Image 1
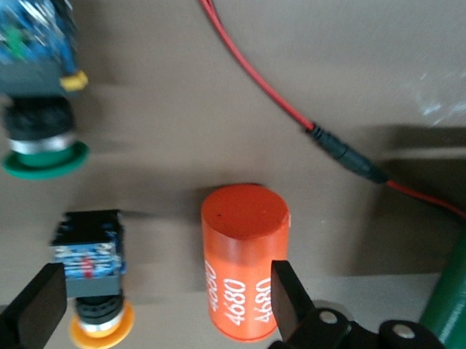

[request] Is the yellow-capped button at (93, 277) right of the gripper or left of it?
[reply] left
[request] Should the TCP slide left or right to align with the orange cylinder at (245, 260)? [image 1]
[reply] right
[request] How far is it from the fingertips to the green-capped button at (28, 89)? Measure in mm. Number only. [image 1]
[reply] 103
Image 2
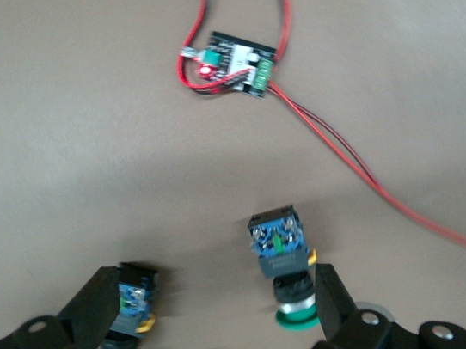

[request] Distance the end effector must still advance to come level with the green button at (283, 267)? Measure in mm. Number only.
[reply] 58
